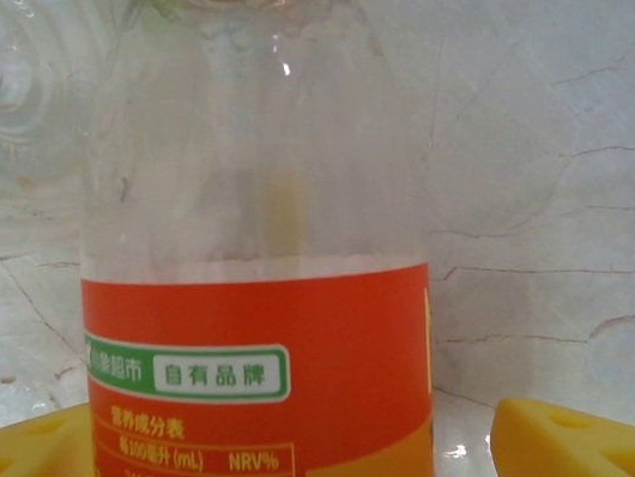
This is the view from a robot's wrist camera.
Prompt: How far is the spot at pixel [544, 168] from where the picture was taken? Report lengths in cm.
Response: About 10.5cm.

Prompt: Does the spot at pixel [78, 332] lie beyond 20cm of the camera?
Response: No.

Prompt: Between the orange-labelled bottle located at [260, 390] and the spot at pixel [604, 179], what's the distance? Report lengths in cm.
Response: About 9.0cm.

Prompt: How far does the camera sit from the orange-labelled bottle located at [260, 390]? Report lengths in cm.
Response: About 5.4cm.

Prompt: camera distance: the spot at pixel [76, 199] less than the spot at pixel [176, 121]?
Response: No.

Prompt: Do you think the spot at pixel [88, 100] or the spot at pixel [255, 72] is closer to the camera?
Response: The spot at pixel [255, 72].

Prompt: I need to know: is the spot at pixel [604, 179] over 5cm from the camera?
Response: Yes.

